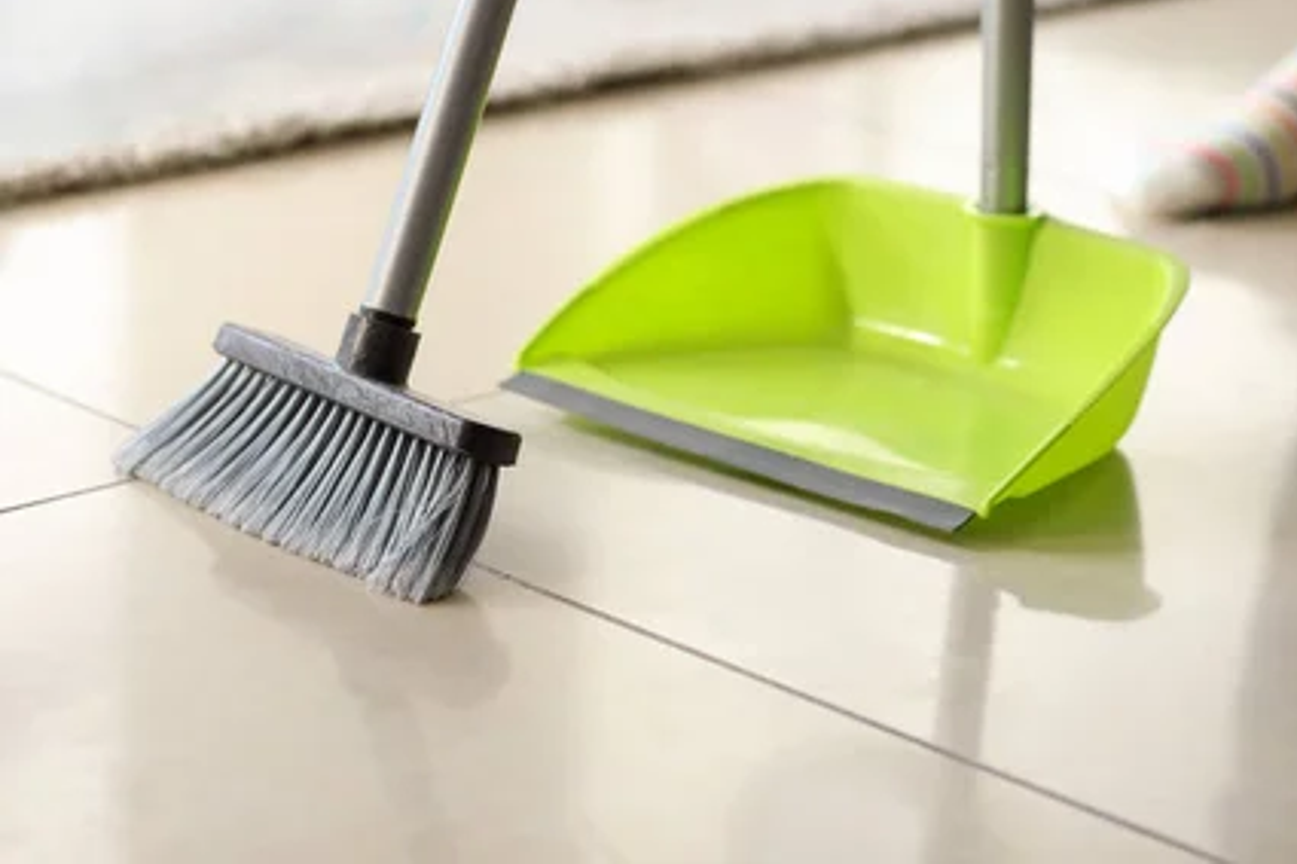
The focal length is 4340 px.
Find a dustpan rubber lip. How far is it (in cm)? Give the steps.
Position in the image: (743, 453)
Opposite edges: (505, 386), (968, 520)
Apparent span = sqrt((968 - 505)^2 + (520 - 386)^2) = 482 px
Real span ≈ 21.1 cm
Depth = focal length * real span / apparent span = 4340 * 21.1 / 482 = 190.0 cm
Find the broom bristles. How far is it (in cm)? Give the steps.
Position in the image: (321, 480)
Opposite edges: (154, 422), (480, 538)
Apparent span = sqrt((480 - 154)^2 + (538 - 422)^2) = 346 px
Real span ≈ 14.3 cm
Depth = focal length * real span / apparent span = 4340 * 14.3 / 346 = 179.4 cm
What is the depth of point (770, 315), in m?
2.06
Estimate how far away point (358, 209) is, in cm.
226.6
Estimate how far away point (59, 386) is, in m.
1.96
